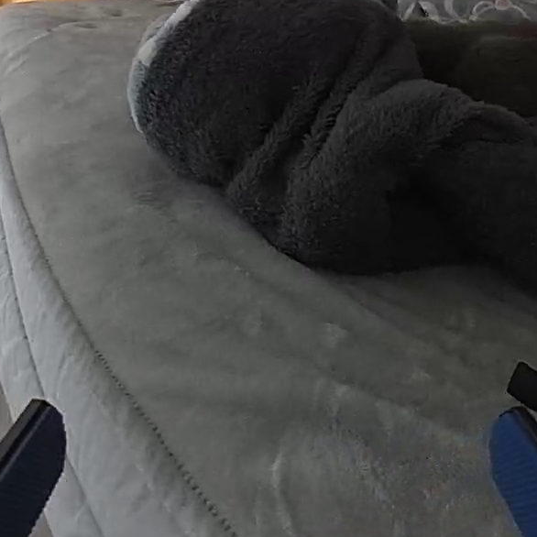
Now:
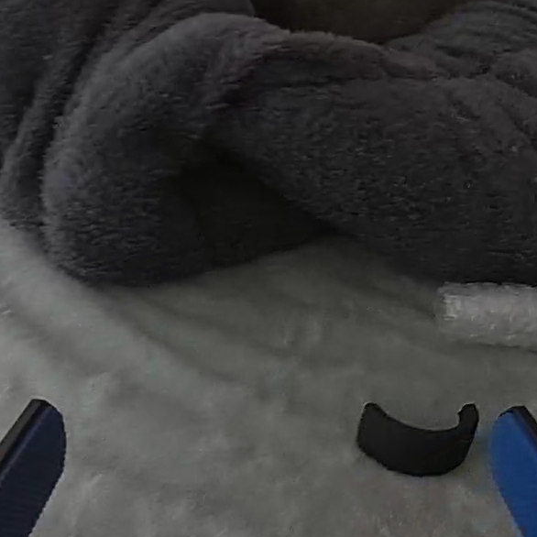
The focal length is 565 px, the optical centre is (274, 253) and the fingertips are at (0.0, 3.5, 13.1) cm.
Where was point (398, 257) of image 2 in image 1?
[527, 276]
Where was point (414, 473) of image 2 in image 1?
out of view
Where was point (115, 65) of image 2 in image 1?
[363, 104]
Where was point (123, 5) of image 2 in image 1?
[354, 60]
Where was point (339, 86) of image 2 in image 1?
[509, 145]
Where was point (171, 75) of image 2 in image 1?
[408, 119]
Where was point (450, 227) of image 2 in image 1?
out of view
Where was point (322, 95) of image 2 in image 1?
[500, 150]
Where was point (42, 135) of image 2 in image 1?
[287, 146]
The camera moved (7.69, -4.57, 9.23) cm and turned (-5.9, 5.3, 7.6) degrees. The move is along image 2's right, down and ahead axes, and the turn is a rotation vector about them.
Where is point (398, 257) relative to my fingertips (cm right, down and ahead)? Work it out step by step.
In image 1: (527, 276)
Lens distortion: too large to triangulate
Depth ≈ 29.4 cm
Right of the camera = (x - centre x) * depth / focal length = (398 - 274) * 29.4 / 565 = 6.5 cm
Down from the camera = (y - centre y) * depth / focal length = (257 - 253) * 29.4 / 565 = 0.2 cm
Offset = (right, down, depth) - fingertips = (6.5, 0.2, 29.4) - (0.0, 3.5, 13.1) = (6.5, -3.3, 16.3) cm
Between the fingers? no
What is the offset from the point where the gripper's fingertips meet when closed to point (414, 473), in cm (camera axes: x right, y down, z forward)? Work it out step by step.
In image 1: out of view, so can't triangulate
Depth ≈ 19.9 cm
Right of the camera ≈ 5.3 cm
Down from the camera ≈ 8.4 cm
Offset = (right, down, depth) - fingertips = (5.3, 8.4, 19.9) - (0.0, 3.5, 13.1) = (5.3, 4.9, 6.8) cm
Between the fingers? no
